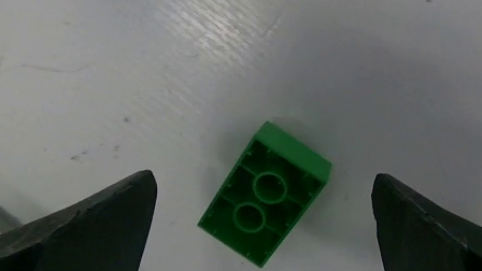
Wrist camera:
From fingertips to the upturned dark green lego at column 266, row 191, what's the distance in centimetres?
0.6 cm

